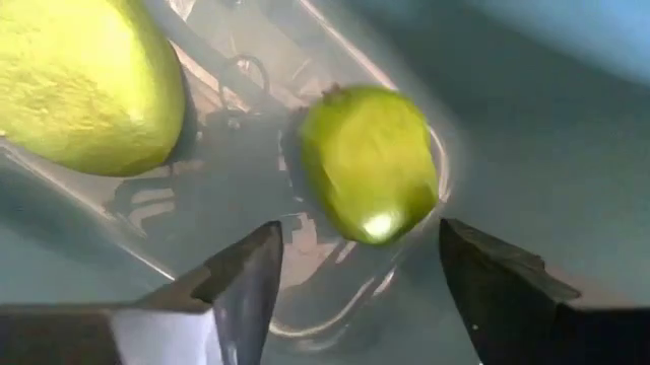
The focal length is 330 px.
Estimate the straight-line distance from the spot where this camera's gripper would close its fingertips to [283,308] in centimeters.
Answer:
4.1

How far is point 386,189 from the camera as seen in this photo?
93 mm

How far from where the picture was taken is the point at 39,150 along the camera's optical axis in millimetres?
79

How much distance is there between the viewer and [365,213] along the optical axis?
93 millimetres

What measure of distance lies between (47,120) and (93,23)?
0.080 ft

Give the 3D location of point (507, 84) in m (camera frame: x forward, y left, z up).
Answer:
(0.095, -0.053, 0.029)

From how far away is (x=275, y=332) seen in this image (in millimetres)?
126

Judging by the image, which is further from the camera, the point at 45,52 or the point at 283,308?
the point at 283,308

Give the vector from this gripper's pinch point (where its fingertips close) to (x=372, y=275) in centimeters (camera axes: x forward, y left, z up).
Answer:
(2.2, -0.8, -1.8)

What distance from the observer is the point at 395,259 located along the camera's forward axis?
0.132 metres

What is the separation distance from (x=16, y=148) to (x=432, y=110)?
0.138 m

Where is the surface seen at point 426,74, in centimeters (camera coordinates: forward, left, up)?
(11.3, -3.5, 3.7)

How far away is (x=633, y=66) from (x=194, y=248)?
13.2 cm

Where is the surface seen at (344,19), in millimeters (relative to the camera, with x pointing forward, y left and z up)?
(115, -7, 57)

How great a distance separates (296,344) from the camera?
0.127 meters

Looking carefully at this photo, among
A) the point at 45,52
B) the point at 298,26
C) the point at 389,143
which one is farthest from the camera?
the point at 298,26

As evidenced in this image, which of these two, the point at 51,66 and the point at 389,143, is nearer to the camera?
the point at 51,66

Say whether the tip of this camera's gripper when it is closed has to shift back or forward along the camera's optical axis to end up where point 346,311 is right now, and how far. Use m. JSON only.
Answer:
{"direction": "forward", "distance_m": 0.020}

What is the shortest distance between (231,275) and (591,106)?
0.099m

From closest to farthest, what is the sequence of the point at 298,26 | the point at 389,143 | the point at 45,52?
the point at 45,52
the point at 389,143
the point at 298,26

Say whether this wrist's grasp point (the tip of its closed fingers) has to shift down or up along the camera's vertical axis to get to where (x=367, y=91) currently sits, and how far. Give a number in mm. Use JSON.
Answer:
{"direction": "up", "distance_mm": 45}

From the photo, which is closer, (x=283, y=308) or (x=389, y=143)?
(x=389, y=143)

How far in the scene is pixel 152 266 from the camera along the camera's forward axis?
0.113 meters

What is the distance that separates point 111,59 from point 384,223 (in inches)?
3.16

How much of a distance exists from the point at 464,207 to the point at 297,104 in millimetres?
72

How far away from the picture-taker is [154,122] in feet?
0.285

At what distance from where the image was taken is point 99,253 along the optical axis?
110 mm
